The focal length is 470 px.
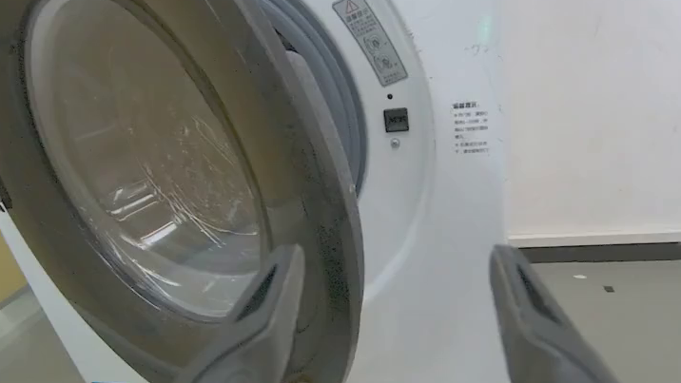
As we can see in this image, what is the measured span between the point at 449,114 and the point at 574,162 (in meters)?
0.609

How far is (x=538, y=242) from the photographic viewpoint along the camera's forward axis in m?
0.972

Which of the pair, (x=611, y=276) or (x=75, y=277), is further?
(x=611, y=276)

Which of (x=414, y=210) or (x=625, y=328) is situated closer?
(x=414, y=210)

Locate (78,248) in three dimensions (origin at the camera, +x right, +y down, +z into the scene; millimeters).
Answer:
(-290, 65, 541)

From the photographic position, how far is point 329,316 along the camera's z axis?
0.904ft

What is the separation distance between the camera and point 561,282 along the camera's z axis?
36.29 inches

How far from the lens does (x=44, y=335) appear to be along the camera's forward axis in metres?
1.148

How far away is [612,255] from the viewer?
0.938m

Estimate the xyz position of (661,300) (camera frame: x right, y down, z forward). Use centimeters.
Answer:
(61.0, 20.6, 81.0)

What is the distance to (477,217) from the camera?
43.5cm

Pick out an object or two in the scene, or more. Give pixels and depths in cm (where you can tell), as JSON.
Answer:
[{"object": "grey gasket", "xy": [332, 75], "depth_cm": 43.8}, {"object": "door", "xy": [161, 161]}]

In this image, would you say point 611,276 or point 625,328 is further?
point 611,276

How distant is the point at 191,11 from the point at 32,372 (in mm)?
1083

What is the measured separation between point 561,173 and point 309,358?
77.8 cm

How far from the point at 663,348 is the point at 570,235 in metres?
0.300

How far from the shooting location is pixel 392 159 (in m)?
0.456

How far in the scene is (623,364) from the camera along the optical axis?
27.30 inches
